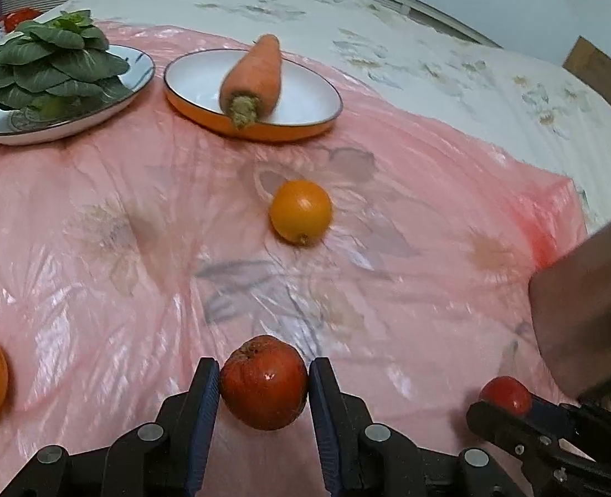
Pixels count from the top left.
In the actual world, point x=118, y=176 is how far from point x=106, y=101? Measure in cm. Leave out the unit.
8.8
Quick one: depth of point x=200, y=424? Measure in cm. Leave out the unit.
8.0
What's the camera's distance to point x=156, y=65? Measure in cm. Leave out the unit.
29.2
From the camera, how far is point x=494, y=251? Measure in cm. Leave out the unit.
27.4
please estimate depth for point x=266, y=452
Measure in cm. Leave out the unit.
12.6
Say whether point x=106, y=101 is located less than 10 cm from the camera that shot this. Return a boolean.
False
